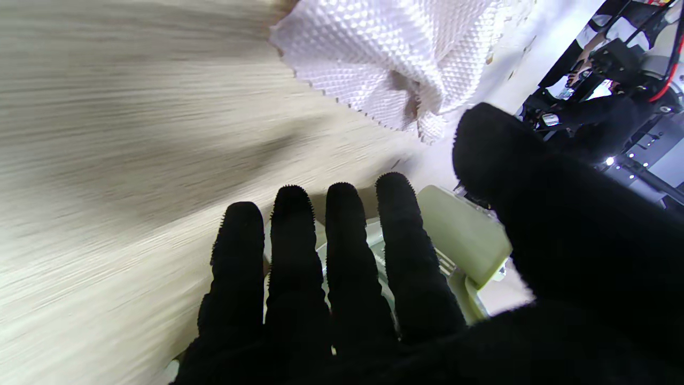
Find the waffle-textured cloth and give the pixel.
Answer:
(396,58)

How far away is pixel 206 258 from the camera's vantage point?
20.2 centimetres

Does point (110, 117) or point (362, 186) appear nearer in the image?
point (110, 117)

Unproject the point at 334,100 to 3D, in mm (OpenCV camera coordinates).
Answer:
(-7, -57, 186)

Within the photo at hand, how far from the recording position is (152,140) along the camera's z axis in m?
0.115

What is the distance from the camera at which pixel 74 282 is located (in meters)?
0.134

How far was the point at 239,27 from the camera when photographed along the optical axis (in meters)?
0.110

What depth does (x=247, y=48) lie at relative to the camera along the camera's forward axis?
118 mm

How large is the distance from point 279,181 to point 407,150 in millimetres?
212

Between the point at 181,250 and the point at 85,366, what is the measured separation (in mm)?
103

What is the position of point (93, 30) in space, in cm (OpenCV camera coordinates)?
(-7.1, -4.4, 8.0)

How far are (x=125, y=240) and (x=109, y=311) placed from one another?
6.0cm

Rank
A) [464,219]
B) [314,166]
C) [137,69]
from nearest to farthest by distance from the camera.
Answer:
[137,69], [314,166], [464,219]

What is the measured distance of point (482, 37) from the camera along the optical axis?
0.611 feet

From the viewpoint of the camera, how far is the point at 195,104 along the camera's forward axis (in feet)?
0.388

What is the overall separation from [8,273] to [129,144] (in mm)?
67

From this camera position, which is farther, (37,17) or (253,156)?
(253,156)

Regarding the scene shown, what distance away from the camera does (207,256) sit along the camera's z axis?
201mm
